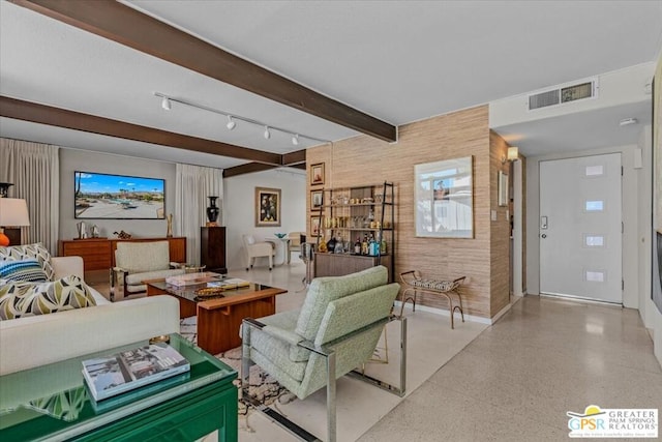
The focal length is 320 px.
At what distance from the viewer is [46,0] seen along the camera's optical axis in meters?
1.75

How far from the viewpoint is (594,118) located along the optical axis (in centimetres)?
337

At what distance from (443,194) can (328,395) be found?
317 cm

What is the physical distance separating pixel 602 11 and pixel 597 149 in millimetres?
3167

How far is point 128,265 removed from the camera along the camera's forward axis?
4.68 meters

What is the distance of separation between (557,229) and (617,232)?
692mm

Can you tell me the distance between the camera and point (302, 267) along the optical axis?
8453 mm

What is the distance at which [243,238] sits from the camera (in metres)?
8.27

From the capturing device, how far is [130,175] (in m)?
6.46

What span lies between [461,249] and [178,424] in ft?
11.9

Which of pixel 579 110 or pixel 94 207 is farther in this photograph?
pixel 94 207

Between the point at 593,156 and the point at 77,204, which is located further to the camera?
the point at 77,204

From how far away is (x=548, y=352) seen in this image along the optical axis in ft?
9.57

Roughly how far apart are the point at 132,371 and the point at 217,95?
10.1 ft

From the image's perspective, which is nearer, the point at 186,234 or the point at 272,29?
the point at 272,29

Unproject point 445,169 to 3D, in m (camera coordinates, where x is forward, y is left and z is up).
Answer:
(4.14, -1.46, 0.66)

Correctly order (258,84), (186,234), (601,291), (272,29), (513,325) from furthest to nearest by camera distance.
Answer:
(186,234), (601,291), (513,325), (258,84), (272,29)

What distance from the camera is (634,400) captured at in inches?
84.2

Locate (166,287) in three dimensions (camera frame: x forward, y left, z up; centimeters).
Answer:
(351, 179, -72)

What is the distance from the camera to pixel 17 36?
2.38m

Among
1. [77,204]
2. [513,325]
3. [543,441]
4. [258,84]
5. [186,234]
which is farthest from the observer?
[186,234]

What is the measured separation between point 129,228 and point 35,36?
470 centimetres

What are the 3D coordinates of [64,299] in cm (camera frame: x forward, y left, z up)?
(167, 137, -41)
